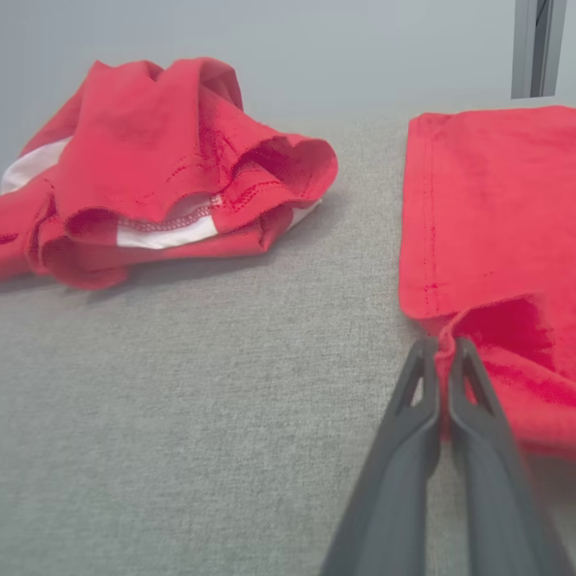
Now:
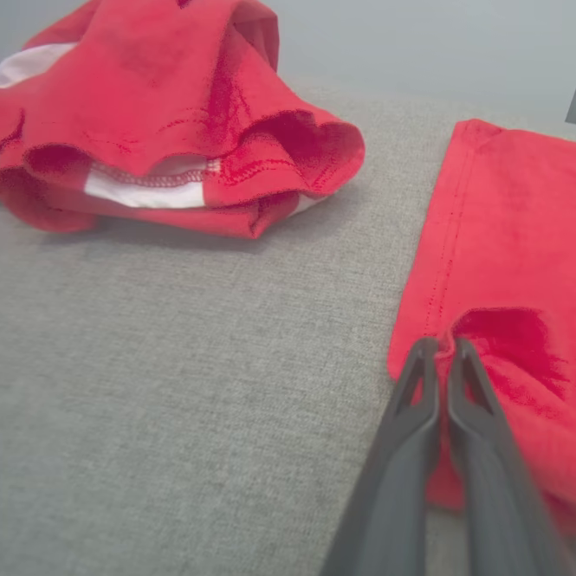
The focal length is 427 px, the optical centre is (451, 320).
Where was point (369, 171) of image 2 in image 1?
[345, 179]
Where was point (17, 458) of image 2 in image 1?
[120, 460]
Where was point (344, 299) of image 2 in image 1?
[352, 279]
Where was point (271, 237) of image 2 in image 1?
[278, 249]
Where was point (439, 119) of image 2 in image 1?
[394, 124]
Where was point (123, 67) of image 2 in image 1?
[121, 140]
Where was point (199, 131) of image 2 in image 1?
[199, 173]
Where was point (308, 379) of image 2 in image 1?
[340, 345]
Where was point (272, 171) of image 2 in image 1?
[265, 191]
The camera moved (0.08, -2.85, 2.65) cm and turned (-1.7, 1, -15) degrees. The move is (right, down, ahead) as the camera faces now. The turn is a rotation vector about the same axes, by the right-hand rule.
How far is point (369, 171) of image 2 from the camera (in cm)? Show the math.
In image 1: (345, 179)
Lens distortion: small
With the camera's turn undone = (345, 179) rotated by (1.7, -1, 15) degrees = (378, 140)
Shift in y = 140 - 171 = -31 px
Pixels from centre = 140 - 320 = -180 px
Depth = (focal length × move down - pixels from centre × move ahead) / shift = (427 × (-2.85) - (-180) × 2.65) / (-31) = (-1216.95 - (-477)) / (-31) = -739.95 / (-31) = 23.9 cm
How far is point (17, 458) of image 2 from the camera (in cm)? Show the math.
In image 1: (120, 460)
Lens distortion: too large to triangulate
Depth ≈ 12.2 cm
